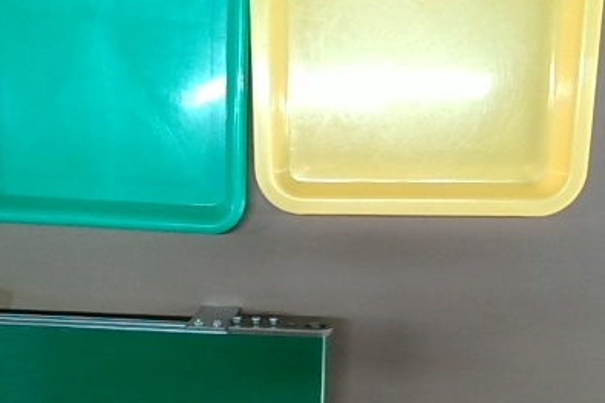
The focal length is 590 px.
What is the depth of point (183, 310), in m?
0.530
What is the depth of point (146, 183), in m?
0.505
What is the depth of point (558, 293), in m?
0.515
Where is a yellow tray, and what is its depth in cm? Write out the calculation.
Position in the image: (425, 46)
Opposite edges: (253, 66), (596, 66)
Span in pixels = 596 - 253 = 343 px
Actual span ≈ 26.3 cm
Distance = focal length · actual span / span in pixels = 590 · 26.3 / 343 = 45.2 cm
